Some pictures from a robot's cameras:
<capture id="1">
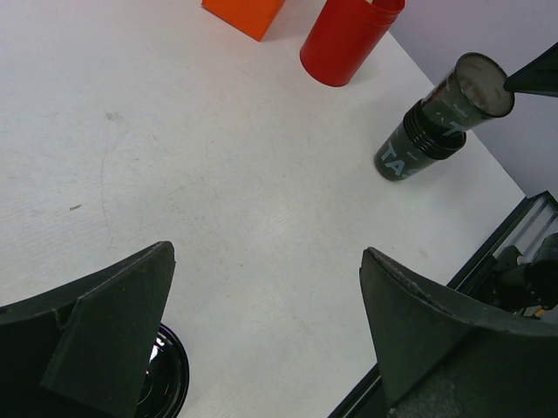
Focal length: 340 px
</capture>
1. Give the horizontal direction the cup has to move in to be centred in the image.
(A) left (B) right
(A)
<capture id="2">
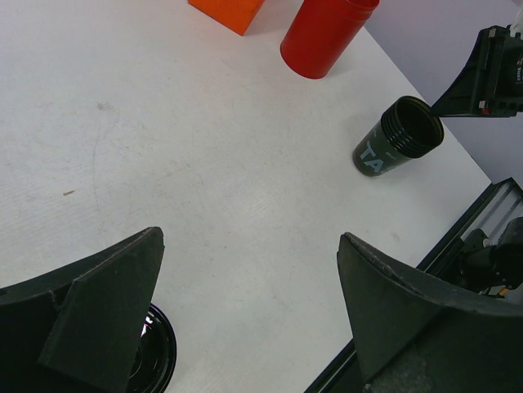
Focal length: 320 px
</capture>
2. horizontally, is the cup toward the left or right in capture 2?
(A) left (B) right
(B)
